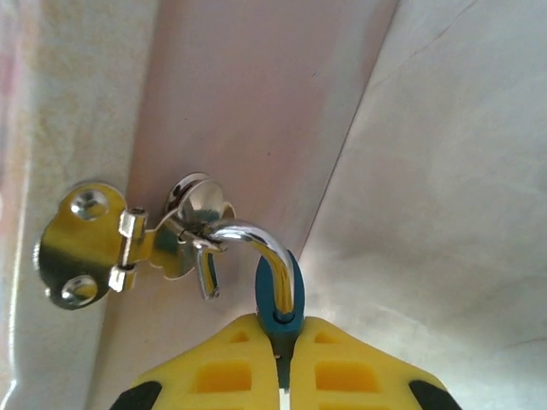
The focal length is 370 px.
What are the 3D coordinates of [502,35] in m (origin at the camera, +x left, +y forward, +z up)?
(-0.054, 0.085, 0.040)

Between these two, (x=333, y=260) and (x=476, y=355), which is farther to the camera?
(x=333, y=260)

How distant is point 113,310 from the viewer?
3.48 inches

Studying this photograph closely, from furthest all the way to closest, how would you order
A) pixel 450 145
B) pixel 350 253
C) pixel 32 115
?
pixel 350 253
pixel 450 145
pixel 32 115

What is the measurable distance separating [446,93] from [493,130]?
0.59 inches

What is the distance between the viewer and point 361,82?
106 mm

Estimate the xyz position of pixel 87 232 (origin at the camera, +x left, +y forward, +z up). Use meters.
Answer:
(0.036, 0.071, -0.005)

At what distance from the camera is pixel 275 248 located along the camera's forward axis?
0.081 m

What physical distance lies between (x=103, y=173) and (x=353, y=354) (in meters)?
0.060

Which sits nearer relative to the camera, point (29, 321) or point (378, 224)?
point (29, 321)

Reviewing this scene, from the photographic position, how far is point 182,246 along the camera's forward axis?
0.270ft

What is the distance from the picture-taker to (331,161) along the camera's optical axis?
0.377ft

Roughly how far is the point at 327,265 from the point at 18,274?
0.084 metres

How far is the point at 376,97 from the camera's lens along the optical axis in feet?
0.348

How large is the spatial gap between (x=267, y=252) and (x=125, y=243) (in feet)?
0.096

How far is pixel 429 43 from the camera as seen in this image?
9.6 centimetres

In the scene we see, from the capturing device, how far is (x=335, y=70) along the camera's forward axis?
10.0 centimetres

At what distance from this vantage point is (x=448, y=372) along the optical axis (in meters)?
0.100

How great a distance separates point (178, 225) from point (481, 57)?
0.082 meters

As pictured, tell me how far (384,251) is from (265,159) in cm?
4.5

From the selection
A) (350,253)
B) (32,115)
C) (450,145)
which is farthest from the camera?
(350,253)

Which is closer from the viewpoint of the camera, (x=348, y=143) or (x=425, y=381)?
(x=425, y=381)

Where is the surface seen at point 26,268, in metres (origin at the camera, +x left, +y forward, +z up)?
(0.046, 0.069, -0.012)
